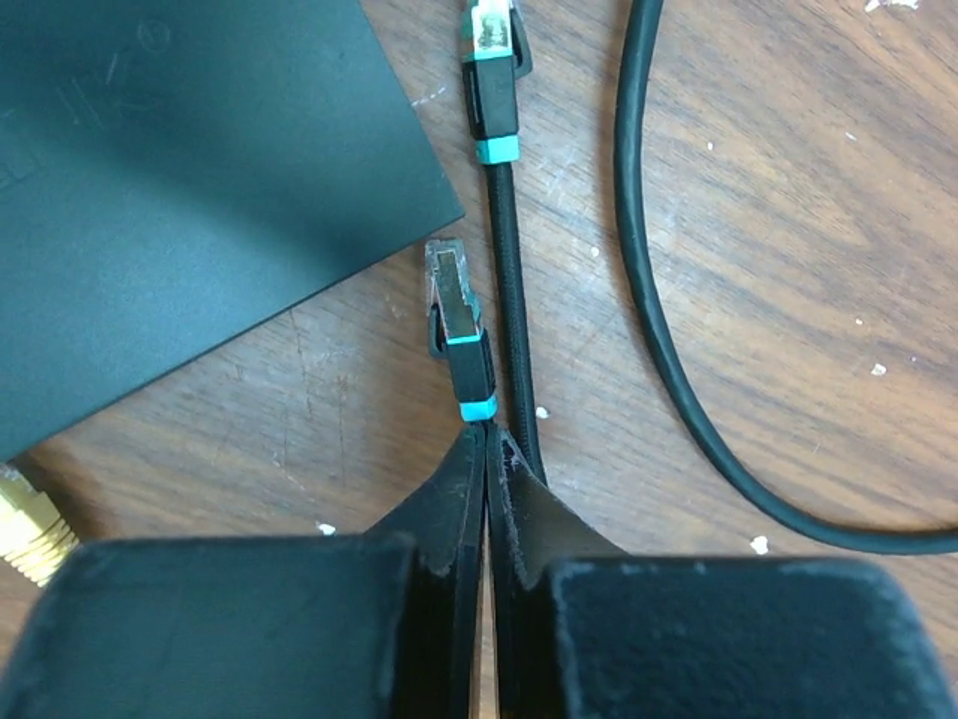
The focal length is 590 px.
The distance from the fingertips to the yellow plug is 11.1 cm.
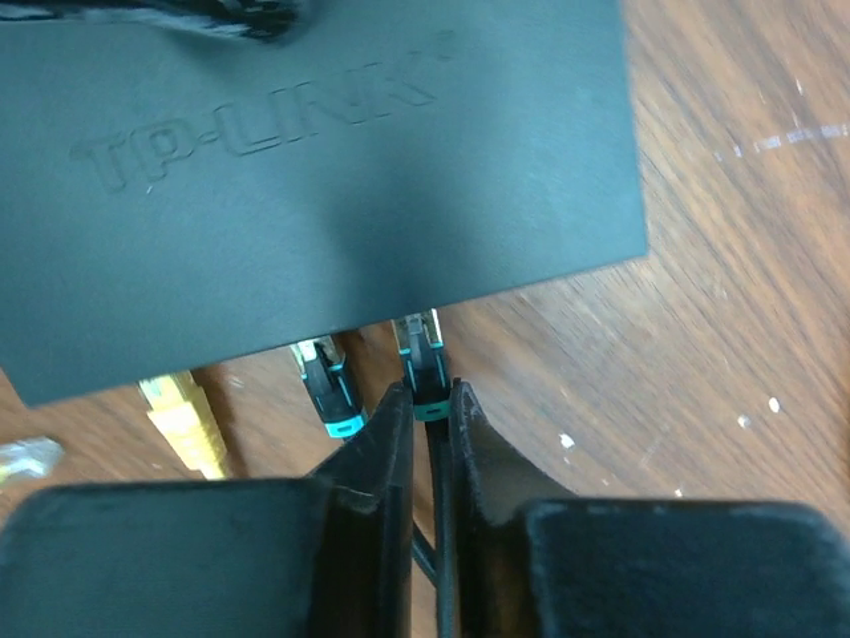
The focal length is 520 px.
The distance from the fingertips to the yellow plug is 7.0 cm.
